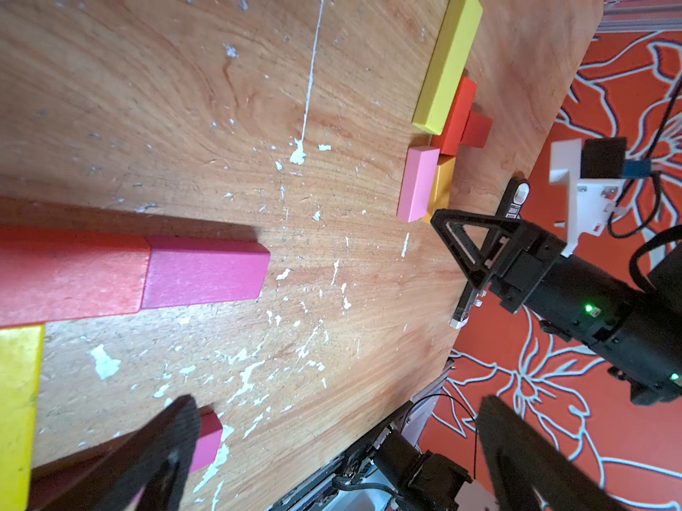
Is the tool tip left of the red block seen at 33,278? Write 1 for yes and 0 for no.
0
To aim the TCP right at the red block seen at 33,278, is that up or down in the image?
Up.
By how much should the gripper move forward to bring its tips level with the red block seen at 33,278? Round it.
~2 centimetres.
